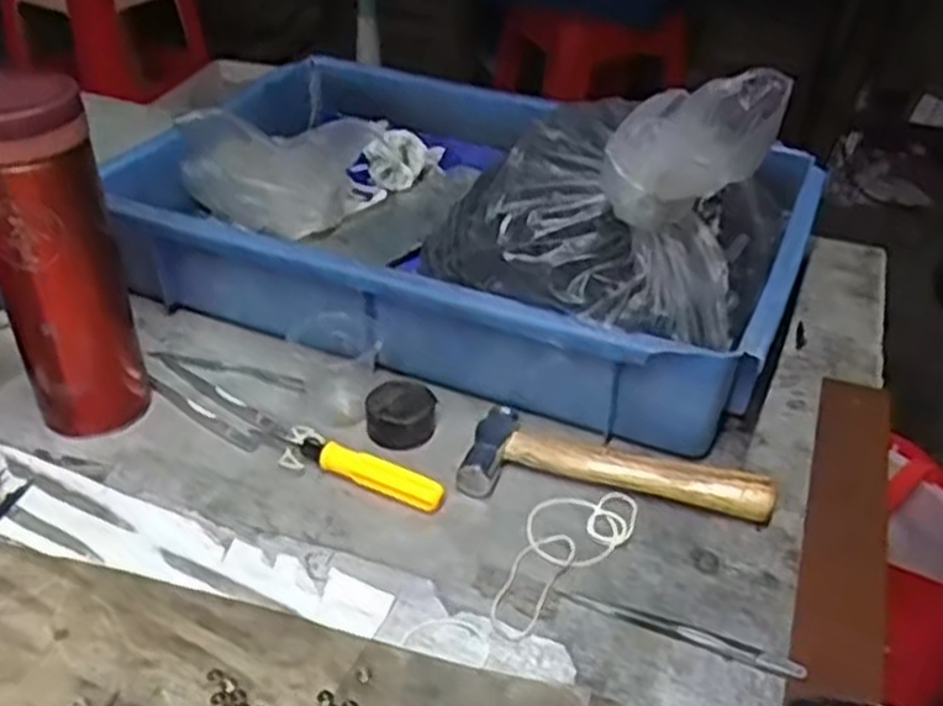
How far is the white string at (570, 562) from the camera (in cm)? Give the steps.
Edge pixels: (492, 627), (629, 495)
Physical size across the view ≈ 9.3 cm
Size in the image = √((629 − 492)² + (627 − 495)²) = 190 px
Focal length ≈ 930 px
Distance from the camera = focal length × physical size ÷ size in the image = 930 × 9.3 ÷ 190 = 45.5 cm
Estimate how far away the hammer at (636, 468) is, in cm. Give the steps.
Edge pixels: (463, 457), (776, 488)
Physical size across the view ≈ 16.5 cm
Size in the image = √((776 − 463)² + (488 − 457)²) = 315 px
Distance from the camera = focal length × physical size ÷ size in the image = 930 × 16.5 ÷ 315 = 48.7 cm
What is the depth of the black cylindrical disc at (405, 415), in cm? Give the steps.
Edge pixels: (365, 415), (436, 415)
Physical size across the view ≈ 4.0 cm
Size in the image = 436 − 365 = 71 px
Distance from the camera = focal length × physical size ÷ size in the image = 930 × 4.0 ÷ 71 = 52.4 cm
